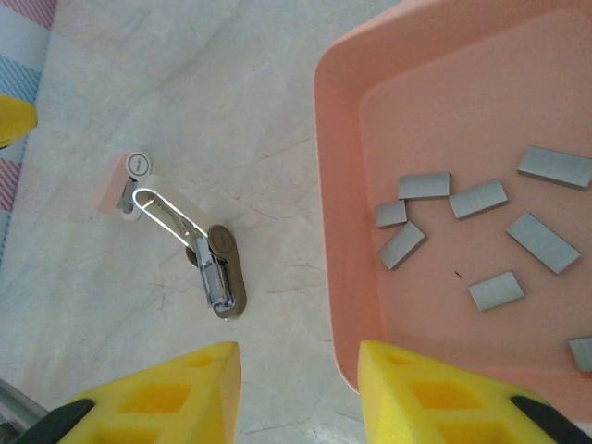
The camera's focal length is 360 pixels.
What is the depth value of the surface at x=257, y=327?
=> 9.7 inches.
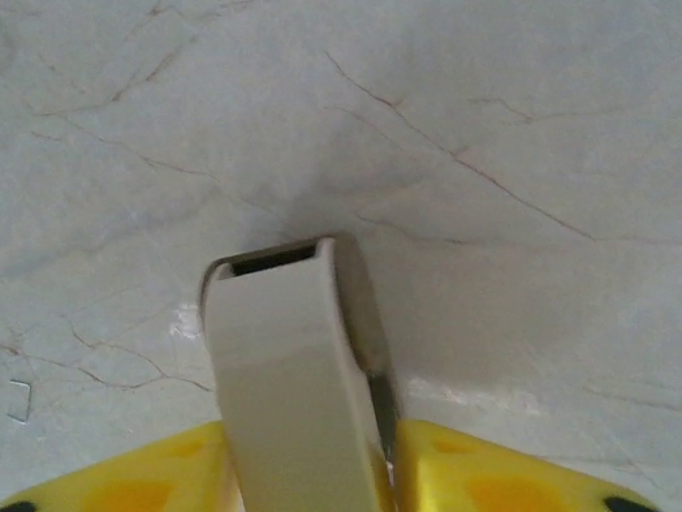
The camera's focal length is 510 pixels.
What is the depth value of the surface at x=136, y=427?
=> 4.9 inches.
